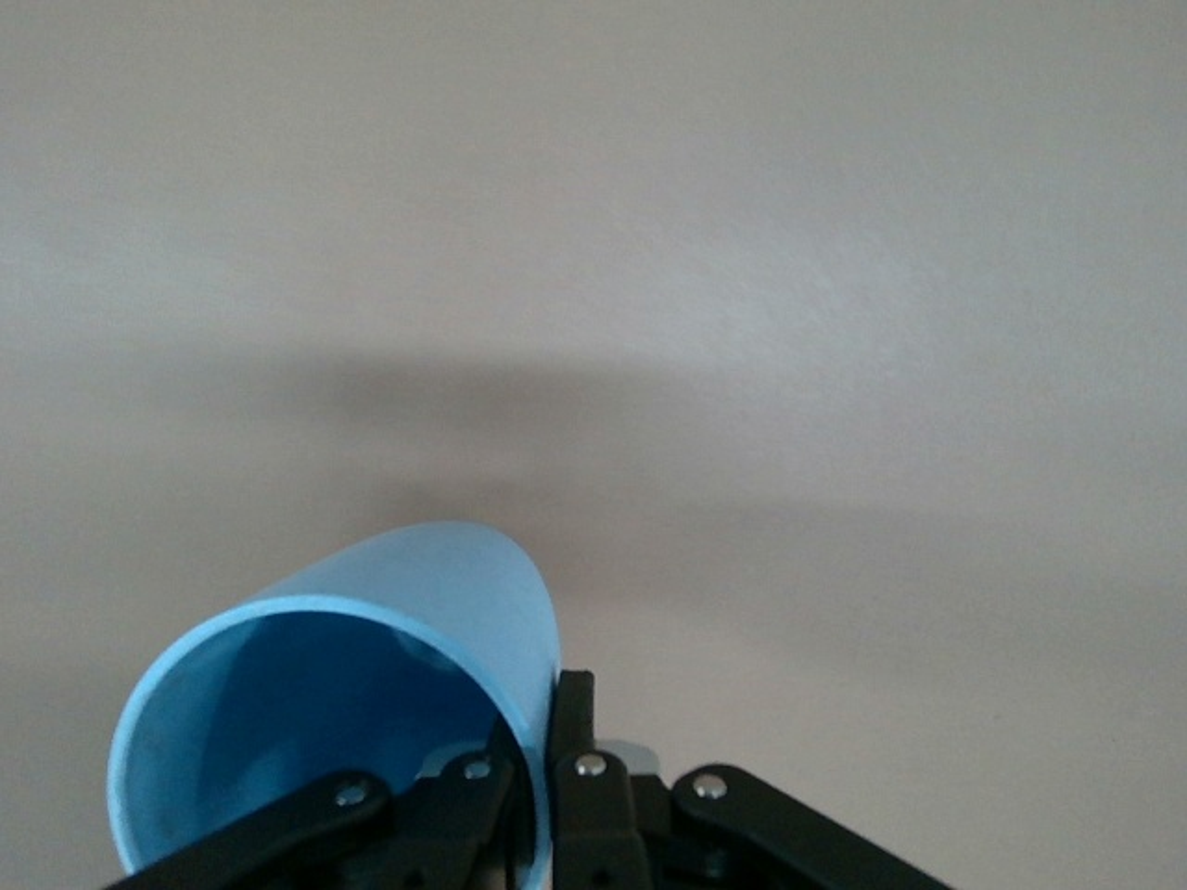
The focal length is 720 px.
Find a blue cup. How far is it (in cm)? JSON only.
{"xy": [377, 662], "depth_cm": 20.7}
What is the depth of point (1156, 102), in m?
0.296
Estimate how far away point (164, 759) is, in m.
0.137
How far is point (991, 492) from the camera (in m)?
0.322
